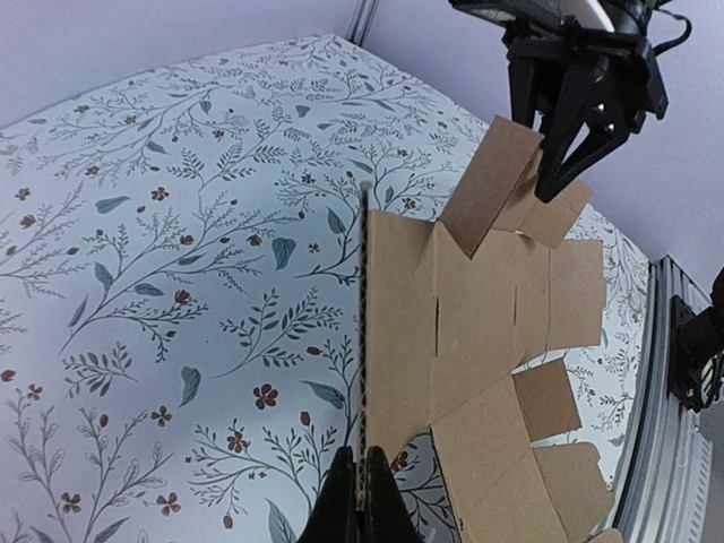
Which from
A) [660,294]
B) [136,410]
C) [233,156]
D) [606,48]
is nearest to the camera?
[606,48]

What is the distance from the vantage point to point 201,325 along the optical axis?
0.250 metres

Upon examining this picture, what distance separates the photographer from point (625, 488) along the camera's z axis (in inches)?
10.20

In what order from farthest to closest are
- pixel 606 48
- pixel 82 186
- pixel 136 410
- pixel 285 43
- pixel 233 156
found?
pixel 285 43
pixel 233 156
pixel 82 186
pixel 136 410
pixel 606 48

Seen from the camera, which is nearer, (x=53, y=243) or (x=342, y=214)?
(x=53, y=243)

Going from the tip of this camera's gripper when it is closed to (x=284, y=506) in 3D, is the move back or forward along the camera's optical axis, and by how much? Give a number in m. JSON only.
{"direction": "back", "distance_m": 0.028}

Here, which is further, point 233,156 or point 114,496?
point 233,156

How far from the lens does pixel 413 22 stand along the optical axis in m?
0.623

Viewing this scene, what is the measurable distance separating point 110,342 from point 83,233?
0.344 feet

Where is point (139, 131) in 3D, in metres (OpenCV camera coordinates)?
(-0.232, -0.142, 0.348)

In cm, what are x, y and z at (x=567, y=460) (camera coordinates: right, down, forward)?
(16.1, 15.1, 24.2)

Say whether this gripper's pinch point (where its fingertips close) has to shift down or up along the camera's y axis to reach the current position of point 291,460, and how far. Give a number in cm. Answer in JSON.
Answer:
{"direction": "down", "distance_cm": 6.7}

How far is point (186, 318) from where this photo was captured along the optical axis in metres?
0.249

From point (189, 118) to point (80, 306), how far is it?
9.81 inches

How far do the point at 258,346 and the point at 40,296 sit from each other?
0.174 m

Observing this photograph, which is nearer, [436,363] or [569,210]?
[436,363]

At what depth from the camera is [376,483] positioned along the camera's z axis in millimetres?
70

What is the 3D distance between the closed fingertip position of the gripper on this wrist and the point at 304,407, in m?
0.154

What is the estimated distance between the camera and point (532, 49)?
0.618 feet

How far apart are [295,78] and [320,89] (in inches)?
1.66

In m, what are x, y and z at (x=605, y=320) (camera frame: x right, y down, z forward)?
(0.284, 0.063, 0.378)

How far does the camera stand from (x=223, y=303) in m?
0.265

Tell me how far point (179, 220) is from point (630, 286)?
54.6 cm

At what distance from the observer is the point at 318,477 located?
0.693 ft

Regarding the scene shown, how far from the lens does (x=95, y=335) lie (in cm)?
21.9

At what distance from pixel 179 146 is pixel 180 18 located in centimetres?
22.2

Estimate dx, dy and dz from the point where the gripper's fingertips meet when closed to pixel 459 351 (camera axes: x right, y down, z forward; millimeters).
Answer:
(54, -7, 106)
